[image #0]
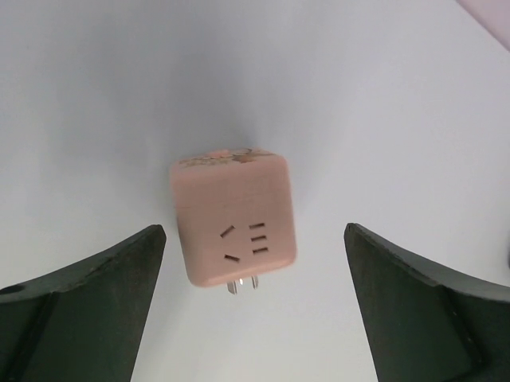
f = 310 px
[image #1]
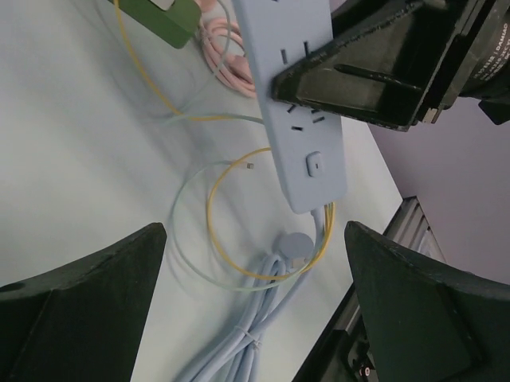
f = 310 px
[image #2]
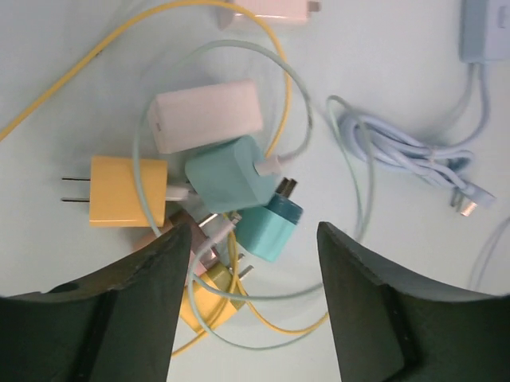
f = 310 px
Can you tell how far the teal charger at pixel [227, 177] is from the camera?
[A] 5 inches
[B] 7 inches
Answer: B
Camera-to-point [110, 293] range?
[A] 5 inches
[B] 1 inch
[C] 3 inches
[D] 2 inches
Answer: C
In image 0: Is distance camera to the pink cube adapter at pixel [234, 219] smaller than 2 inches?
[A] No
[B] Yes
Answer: A
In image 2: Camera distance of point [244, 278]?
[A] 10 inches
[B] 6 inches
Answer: A
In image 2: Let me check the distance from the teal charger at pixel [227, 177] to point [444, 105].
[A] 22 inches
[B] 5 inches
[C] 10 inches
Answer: C
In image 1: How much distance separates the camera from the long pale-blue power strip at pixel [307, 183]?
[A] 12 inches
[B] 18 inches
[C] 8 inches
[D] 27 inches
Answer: C
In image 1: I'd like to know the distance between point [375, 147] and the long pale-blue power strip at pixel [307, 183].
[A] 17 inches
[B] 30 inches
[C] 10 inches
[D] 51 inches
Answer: A
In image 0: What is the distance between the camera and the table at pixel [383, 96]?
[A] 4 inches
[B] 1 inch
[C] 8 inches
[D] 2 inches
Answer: C
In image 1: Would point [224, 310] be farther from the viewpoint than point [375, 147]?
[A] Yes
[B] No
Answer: B
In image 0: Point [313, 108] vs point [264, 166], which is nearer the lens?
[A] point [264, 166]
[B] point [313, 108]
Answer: A
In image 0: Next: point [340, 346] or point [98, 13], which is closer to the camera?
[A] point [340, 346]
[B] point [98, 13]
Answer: B
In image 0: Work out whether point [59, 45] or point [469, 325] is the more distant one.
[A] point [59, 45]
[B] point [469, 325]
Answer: A
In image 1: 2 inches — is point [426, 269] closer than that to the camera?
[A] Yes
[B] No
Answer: B
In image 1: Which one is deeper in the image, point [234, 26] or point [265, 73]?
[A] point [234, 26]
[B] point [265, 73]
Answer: A
